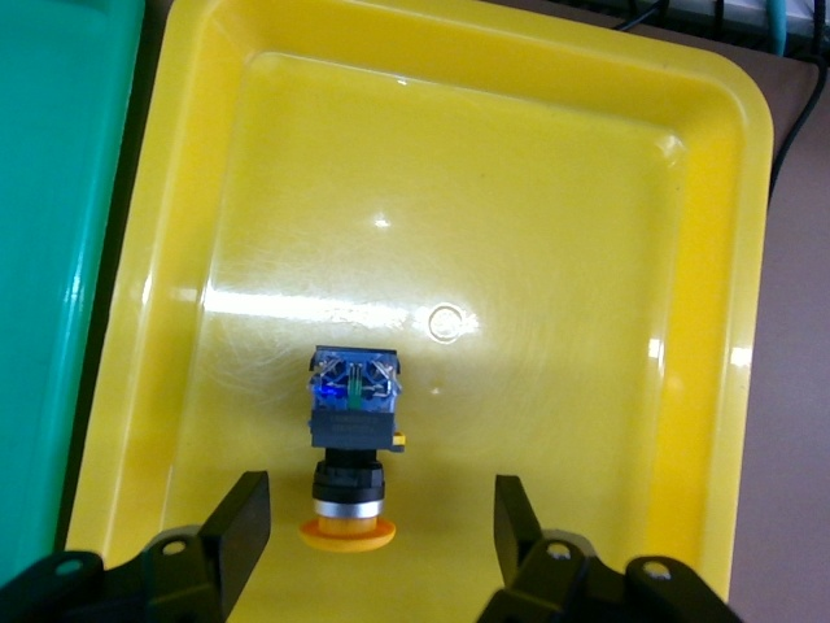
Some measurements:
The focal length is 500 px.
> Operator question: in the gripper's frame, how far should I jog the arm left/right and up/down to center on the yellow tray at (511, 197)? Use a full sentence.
Aligning the claw with the yellow tray at (511, 197) in the gripper's frame takes 5.6 centimetres to the right and 10.5 centimetres up.
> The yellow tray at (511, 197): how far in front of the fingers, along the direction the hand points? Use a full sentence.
The remaining forward travel before the fingers are even with the yellow tray at (511, 197) is 8.7 centimetres.
